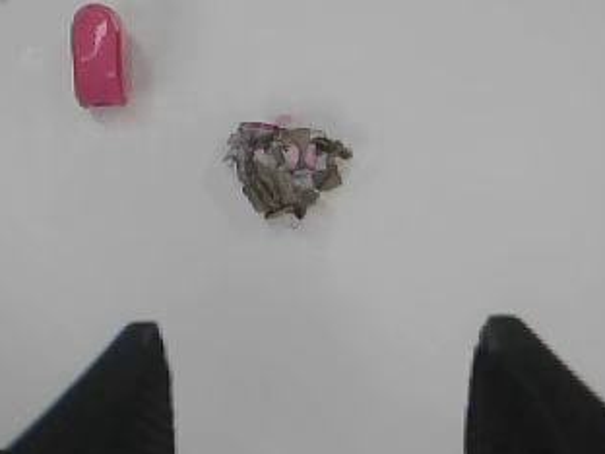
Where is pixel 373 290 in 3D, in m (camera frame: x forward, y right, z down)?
(0.396, 0.029, 0.026)

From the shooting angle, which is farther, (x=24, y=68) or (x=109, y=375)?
(x=24, y=68)

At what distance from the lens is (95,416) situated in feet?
0.31

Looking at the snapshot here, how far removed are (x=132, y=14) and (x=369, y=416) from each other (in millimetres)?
195

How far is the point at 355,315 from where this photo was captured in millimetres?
395

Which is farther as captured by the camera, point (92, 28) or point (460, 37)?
point (460, 37)

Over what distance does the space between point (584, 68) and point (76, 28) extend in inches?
8.55

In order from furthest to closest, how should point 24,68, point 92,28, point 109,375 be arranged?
point 24,68, point 92,28, point 109,375

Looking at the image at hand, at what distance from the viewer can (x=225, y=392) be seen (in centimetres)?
38.9

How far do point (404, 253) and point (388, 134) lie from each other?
0.167 feet

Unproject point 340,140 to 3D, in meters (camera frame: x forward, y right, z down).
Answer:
(0.403, 0.016, -0.037)

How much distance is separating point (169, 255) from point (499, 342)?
0.967 feet

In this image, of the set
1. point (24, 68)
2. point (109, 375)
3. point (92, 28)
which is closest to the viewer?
point (109, 375)

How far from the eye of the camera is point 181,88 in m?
0.40

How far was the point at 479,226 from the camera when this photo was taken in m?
0.40

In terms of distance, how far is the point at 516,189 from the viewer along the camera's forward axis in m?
0.41

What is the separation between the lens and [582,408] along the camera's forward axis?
9.4 centimetres

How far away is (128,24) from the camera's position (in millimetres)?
403

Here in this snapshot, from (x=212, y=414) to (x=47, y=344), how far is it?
0.07 metres

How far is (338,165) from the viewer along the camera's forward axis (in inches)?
15.77

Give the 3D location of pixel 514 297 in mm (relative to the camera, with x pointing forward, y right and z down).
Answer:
(400, 89, 29)

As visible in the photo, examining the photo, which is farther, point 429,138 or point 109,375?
point 429,138

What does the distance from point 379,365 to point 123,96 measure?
0.492 ft
